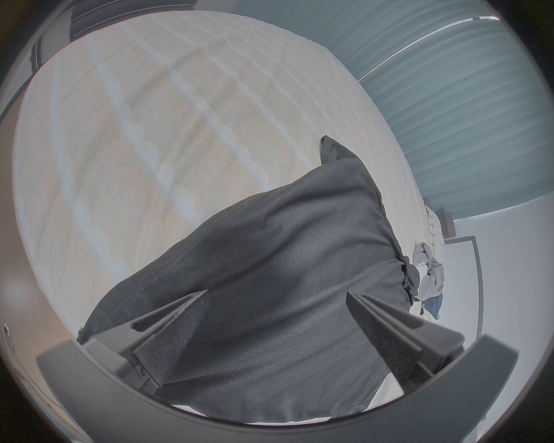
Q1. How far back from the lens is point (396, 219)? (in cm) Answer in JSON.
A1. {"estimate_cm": 35.4}

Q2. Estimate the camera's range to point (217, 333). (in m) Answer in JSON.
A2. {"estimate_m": 0.093}

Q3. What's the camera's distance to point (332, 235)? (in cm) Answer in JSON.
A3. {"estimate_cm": 18.2}

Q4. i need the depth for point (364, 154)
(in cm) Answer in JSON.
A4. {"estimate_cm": 31.3}

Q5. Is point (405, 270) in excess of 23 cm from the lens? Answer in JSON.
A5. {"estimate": true}

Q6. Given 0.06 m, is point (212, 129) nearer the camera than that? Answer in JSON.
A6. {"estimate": false}

